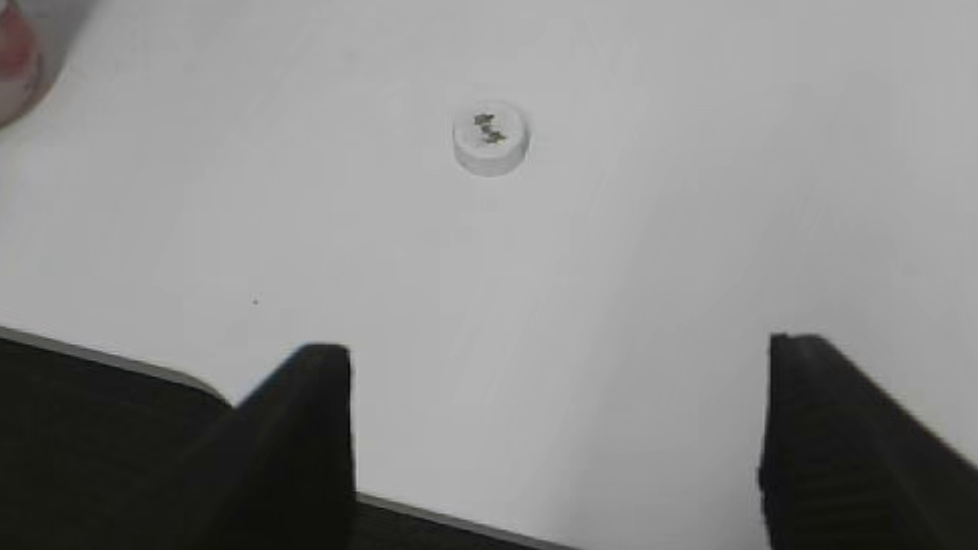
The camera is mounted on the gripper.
1. Does the white cap seen at (492, 133) measure less than 70 mm from side to side?
Yes.
2. what depth is the white cap seen at (492, 133) at
(in millimetres) Number only.
399
